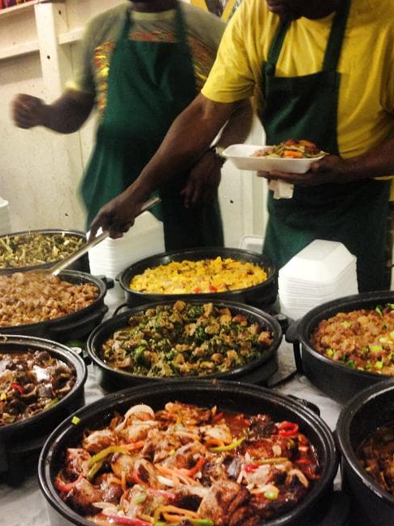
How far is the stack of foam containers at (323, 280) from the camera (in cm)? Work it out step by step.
Endpoints: (277, 280), (357, 280)
Physical span ≈ 27.5 cm
Apparent span = 357 - 277 = 80 px
Focal length ≈ 620 px
Distance = focal length × physical span / apparent span = 620 × 27.5 / 80 = 213.1 cm
